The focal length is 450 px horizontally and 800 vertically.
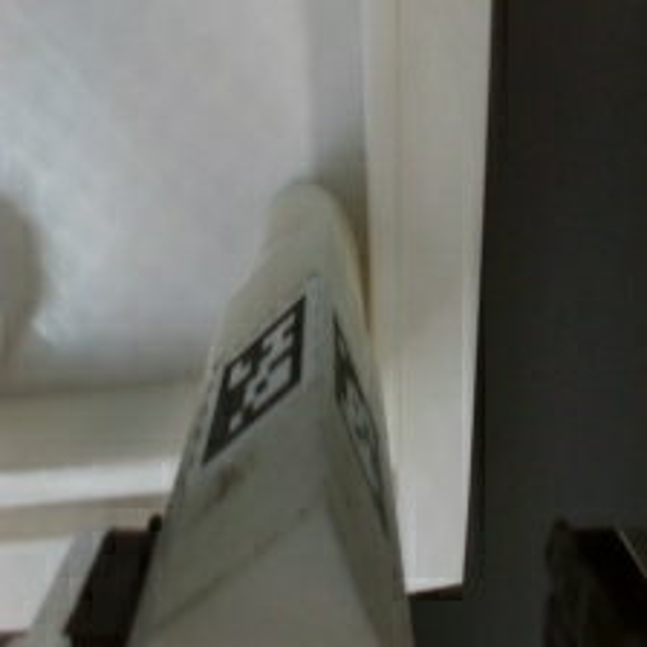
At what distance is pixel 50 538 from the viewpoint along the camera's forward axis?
0.453 feet

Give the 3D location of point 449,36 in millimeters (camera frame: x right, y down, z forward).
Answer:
(27, -36, 102)

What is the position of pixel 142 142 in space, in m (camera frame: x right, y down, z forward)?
(-0.055, -0.029, 0.135)

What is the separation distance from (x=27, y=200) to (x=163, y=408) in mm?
54

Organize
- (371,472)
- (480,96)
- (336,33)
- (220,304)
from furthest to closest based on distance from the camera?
(220,304)
(336,33)
(480,96)
(371,472)

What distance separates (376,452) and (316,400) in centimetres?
2.7

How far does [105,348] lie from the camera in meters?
0.15

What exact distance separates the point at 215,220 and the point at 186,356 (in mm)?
30

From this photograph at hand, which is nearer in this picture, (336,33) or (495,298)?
(336,33)

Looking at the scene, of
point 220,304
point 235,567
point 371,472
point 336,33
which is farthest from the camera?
point 220,304

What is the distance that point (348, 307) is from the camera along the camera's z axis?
0.11 meters

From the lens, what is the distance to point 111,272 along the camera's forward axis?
14.6 cm

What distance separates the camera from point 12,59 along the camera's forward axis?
0.424 feet

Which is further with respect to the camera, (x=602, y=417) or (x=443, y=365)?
(x=602, y=417)

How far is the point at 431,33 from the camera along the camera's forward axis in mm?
102

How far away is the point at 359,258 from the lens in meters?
0.14

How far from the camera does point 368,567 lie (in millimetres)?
66

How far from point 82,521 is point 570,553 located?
13.0cm

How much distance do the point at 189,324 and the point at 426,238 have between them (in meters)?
0.08

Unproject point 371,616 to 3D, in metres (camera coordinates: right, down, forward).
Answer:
(0.006, 0.022, 0.061)

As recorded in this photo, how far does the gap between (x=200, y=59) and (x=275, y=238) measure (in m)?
0.04

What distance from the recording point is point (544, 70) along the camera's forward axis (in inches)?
5.19

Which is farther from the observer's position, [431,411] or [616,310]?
[616,310]
